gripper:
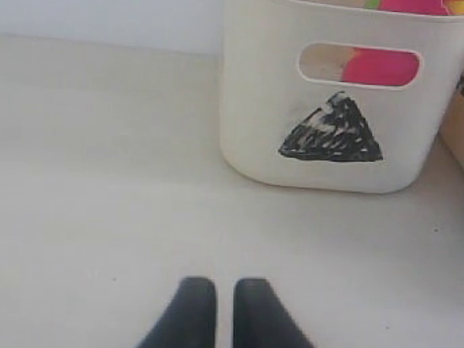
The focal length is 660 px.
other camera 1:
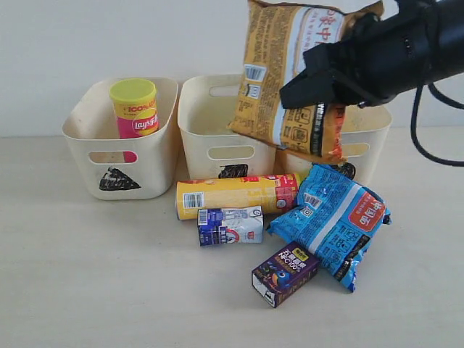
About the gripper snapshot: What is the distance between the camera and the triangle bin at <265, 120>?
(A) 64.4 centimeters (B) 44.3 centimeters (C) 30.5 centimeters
(B)
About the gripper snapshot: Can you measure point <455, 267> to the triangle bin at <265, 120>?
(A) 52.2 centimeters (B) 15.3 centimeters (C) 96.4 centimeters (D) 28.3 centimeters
(B)
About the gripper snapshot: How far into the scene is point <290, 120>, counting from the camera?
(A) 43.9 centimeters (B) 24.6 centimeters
(A)
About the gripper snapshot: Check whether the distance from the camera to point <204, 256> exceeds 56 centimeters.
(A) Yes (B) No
(B)
